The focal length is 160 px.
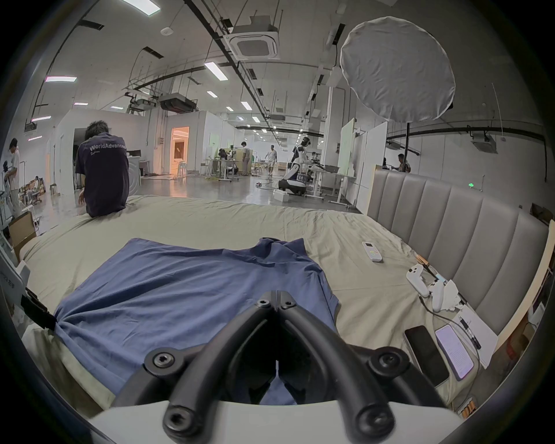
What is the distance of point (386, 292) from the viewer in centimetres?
36.1

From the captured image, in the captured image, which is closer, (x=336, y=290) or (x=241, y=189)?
(x=336, y=290)

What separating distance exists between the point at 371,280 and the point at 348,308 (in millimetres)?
148

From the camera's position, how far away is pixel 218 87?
17.322ft

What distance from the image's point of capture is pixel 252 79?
16.853ft

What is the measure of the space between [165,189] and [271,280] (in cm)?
478.5

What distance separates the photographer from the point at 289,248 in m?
0.503

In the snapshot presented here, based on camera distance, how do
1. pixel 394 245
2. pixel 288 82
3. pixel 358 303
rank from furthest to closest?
pixel 288 82 → pixel 394 245 → pixel 358 303

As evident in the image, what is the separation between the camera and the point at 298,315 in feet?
0.248

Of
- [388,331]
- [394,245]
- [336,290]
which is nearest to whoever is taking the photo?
[388,331]

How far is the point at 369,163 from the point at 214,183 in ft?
14.541

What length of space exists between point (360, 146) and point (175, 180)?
5.912 meters

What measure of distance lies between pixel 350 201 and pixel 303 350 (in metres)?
4.238

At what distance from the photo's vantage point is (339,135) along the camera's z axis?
16.889 feet

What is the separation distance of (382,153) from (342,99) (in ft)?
14.207

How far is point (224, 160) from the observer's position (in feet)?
19.925

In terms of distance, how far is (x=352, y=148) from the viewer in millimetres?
3504

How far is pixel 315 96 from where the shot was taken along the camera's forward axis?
218.44 inches

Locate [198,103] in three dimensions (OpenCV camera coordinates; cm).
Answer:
(-366.5, -547.3, 571.7)

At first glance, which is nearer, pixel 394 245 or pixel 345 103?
pixel 394 245

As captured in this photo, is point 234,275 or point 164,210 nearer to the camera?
point 234,275

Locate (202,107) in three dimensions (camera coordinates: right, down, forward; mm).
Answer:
(-3506, -5321, 5885)

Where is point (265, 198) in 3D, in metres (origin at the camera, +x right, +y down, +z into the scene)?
(-0.269, -0.525, 3.585)
